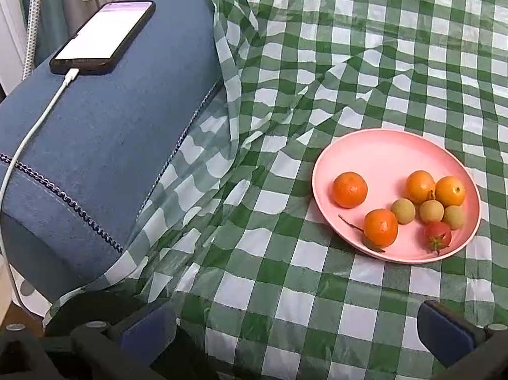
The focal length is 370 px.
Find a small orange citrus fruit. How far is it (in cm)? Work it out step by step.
Position in the image: (348, 189)
Endpoints: (349, 171), (349, 208)
Apparent size = 208 - 171 = 37 px
True size ≈ 3.9 cm
Distance from the camera = focal length × true size / apparent size = 370 × 3.9 / 37 = 39.0 cm
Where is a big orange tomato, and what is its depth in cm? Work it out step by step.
Position in the image: (379, 229)
Endpoints: (377, 246), (383, 208)
Apparent size = √((383 - 377)² + (246 - 208)²) = 38 px
True size ≈ 3.8 cm
Distance from the camera = focal length × true size / apparent size = 370 × 3.8 / 38 = 37.0 cm
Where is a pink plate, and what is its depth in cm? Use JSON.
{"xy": [384, 157], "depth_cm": 45.2}
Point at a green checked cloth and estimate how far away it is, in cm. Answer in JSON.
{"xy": [501, 20], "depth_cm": 56.0}
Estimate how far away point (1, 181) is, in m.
0.220
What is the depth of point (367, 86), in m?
0.549
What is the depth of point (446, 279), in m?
0.355
